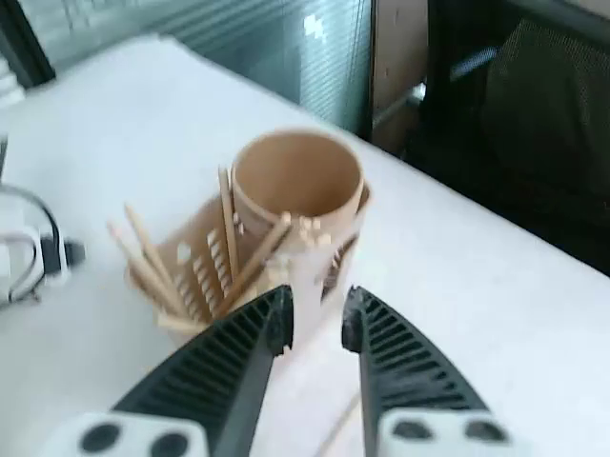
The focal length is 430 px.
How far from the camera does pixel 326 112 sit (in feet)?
4.001

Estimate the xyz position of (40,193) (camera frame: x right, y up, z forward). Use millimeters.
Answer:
(-307, 34, 516)

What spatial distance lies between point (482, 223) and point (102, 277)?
0.429 metres

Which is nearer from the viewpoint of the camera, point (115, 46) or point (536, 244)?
point (536, 244)

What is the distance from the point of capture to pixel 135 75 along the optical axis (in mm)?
653

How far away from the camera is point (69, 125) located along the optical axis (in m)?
0.587

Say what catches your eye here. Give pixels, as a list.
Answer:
- basket (205, 271)

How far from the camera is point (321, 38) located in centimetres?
104.2

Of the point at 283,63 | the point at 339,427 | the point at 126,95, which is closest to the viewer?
the point at 339,427

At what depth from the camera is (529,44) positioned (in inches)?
23.16

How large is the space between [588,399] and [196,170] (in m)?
0.477

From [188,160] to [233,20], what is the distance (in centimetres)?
40.3

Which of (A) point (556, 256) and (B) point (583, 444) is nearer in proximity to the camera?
(B) point (583, 444)

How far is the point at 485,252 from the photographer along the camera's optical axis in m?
0.488

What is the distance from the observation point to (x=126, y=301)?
0.440 meters

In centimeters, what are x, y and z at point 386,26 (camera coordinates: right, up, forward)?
(19.0, 42.8, 95.0)

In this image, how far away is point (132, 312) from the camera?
43.3cm

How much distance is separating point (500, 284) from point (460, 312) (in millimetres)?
60
